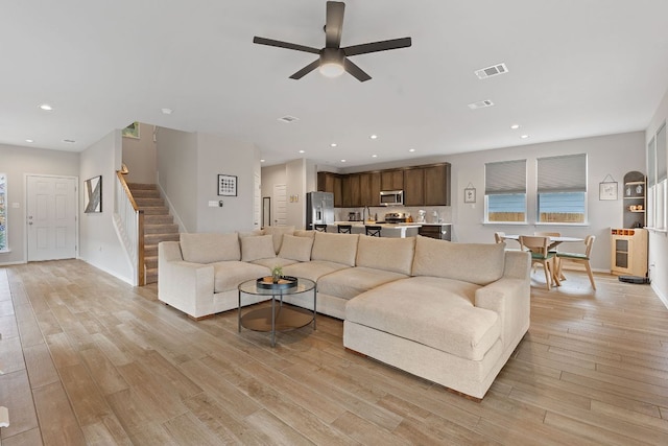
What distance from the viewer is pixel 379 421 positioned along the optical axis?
1858 millimetres

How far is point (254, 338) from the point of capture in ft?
9.97

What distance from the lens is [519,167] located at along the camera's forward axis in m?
7.32

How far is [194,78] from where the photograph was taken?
11.8ft

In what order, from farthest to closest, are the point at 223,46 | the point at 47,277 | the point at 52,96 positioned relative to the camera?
1. the point at 47,277
2. the point at 52,96
3. the point at 223,46

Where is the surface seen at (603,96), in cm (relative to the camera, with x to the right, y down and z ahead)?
(349, -163, 415)

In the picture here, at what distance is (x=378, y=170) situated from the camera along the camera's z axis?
31.3 ft

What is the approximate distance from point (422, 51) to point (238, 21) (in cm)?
165

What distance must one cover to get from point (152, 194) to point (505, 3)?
24.8 ft

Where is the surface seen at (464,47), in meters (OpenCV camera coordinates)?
(1.19, -1.59, 2.91)

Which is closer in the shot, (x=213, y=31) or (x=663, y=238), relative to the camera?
(x=213, y=31)

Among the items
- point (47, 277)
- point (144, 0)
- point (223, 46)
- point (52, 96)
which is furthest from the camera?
point (47, 277)

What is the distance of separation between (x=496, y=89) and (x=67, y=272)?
803 centimetres

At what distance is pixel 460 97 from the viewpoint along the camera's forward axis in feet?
13.7

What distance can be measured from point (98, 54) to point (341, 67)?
93.3 inches

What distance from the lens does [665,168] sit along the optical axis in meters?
4.15

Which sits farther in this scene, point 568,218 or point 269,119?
point 568,218

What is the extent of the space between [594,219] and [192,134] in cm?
812

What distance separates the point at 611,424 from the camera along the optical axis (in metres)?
1.83

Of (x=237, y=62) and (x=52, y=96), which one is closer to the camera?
(x=237, y=62)

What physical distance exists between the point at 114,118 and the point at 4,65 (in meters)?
1.89

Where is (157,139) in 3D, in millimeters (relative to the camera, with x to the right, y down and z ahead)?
(-4215, -1990, 7645)

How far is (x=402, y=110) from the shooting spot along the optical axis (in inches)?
186
